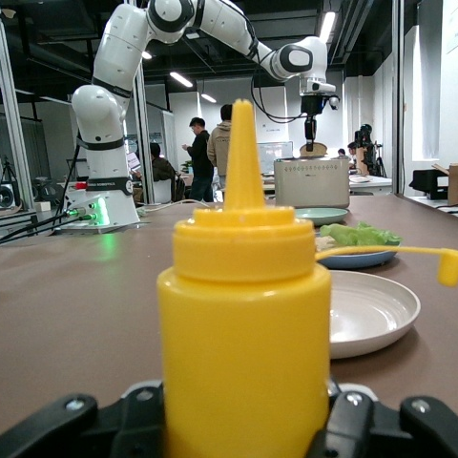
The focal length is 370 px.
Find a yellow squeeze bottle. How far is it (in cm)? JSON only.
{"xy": [244, 293], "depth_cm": 8.9}
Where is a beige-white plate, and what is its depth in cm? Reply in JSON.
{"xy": [374, 309], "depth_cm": 39.2}
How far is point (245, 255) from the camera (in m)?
0.089
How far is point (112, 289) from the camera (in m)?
0.521
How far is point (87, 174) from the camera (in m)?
1.130
